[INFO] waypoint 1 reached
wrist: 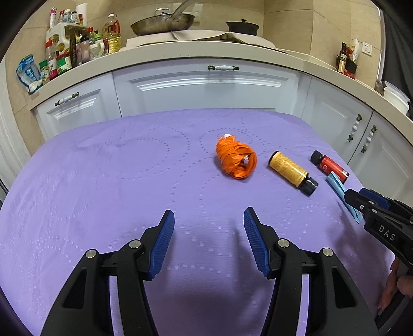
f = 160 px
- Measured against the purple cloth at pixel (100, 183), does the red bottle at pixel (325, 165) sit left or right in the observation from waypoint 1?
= right
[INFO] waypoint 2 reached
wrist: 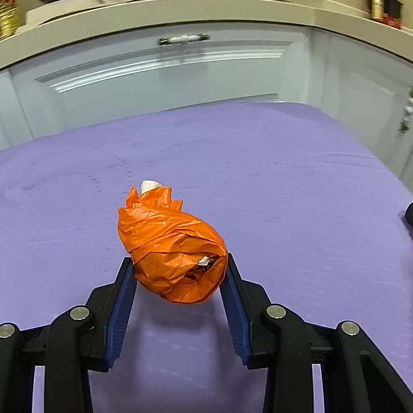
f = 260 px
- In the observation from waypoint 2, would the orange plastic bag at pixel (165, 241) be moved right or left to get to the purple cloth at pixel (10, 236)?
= left
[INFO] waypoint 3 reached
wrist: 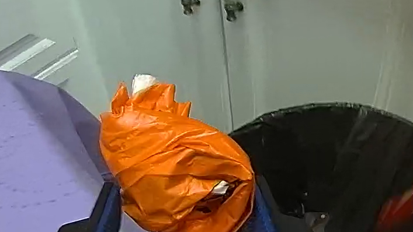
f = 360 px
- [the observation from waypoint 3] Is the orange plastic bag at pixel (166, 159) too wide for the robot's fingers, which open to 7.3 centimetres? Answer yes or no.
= no
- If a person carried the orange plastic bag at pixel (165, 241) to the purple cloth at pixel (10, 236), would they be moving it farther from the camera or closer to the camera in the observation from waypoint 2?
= farther
